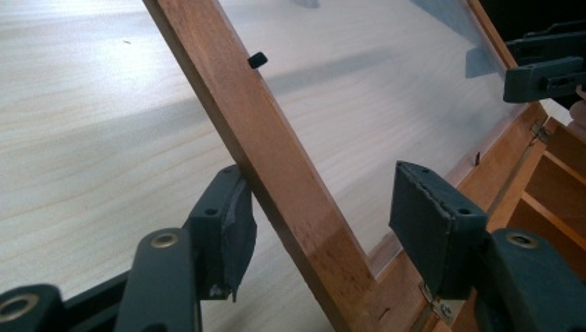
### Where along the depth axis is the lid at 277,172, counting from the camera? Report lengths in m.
Roughly 0.086 metres

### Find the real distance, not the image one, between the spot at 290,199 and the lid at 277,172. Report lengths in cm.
Roughly 0.9 centimetres

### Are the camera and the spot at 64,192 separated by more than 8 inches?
No

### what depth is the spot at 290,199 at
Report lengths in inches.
Roughly 3.3 inches

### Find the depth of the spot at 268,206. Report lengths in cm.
Roughly 8.4 centimetres

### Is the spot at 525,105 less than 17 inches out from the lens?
Yes

